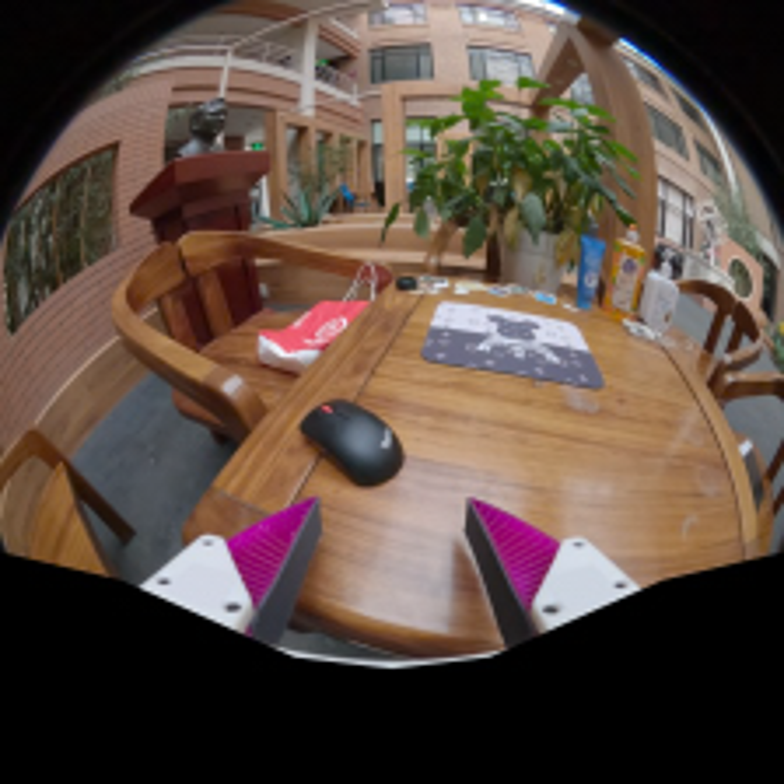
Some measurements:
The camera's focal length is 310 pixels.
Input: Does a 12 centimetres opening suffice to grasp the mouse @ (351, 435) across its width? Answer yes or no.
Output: Yes
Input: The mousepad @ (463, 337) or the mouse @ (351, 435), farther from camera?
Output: The mousepad
